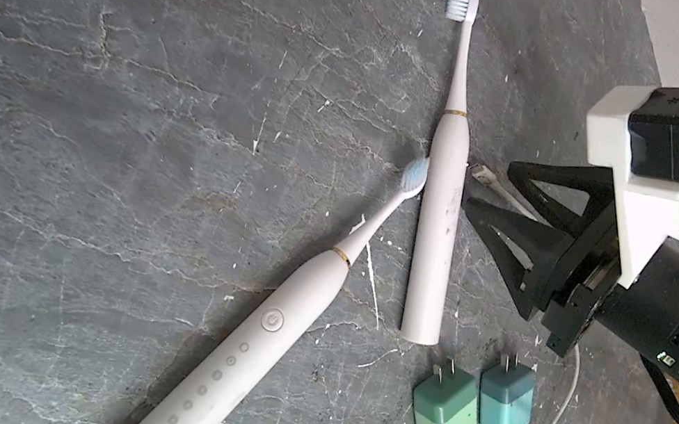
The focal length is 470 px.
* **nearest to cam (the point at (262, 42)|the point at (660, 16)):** the point at (262, 42)
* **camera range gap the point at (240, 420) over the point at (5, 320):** 5.9 centimeters
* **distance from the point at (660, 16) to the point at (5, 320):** 60.2 centimeters
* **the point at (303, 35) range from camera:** 23.5 centimeters
